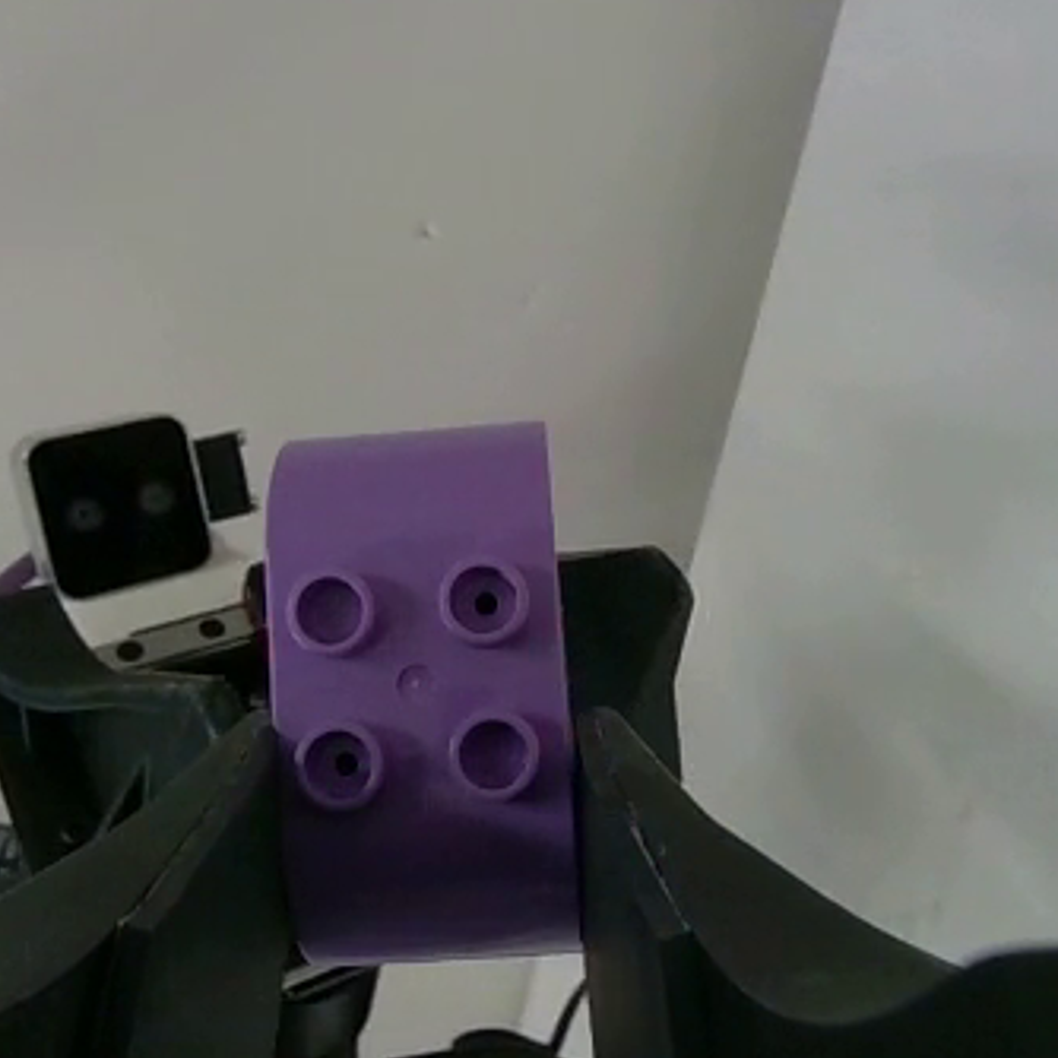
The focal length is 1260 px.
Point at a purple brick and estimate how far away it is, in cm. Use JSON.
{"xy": [419, 631], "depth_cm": 13.0}
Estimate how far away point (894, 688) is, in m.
0.452
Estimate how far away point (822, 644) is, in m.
0.513
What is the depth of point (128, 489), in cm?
32.1
